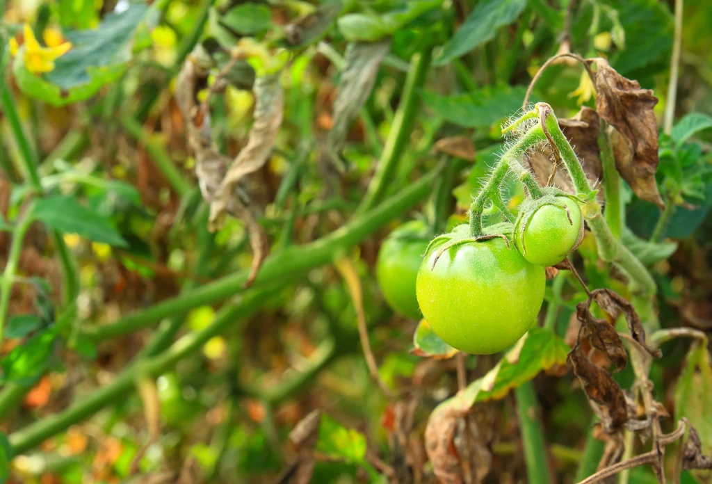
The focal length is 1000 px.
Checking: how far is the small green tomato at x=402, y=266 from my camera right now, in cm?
56.9 cm.
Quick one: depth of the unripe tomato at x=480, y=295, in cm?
39.5 cm.
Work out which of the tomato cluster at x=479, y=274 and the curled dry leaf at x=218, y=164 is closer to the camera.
The tomato cluster.
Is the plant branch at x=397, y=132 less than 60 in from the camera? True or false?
True.
